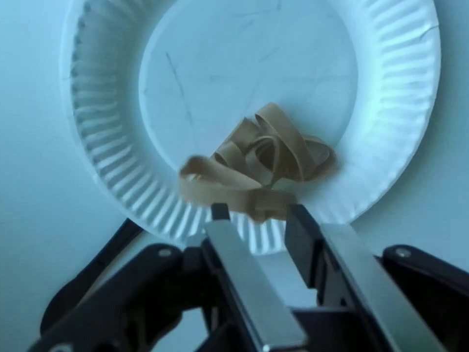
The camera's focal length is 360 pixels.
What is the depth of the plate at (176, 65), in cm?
22.0
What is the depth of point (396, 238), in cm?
27.0
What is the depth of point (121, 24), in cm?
20.9
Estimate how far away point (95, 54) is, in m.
0.21
